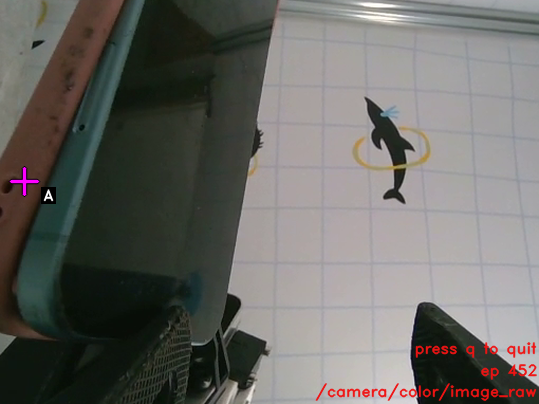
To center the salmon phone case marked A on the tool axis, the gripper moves 47 millimeters to the left and 42 millimeters up.
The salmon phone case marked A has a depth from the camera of 70 millimeters.
